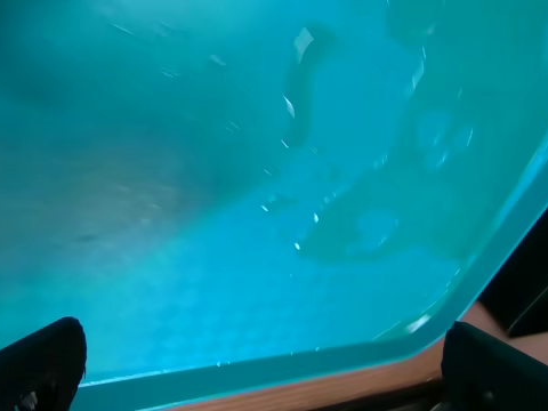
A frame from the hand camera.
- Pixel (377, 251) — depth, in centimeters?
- 25.1 cm.
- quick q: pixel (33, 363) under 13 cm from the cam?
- Yep.
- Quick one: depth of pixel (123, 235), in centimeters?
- 16.3 cm.
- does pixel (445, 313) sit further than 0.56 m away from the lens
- Nope.
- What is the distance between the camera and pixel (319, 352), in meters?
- 0.293 m.
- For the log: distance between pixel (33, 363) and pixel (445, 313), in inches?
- 13.5 in.
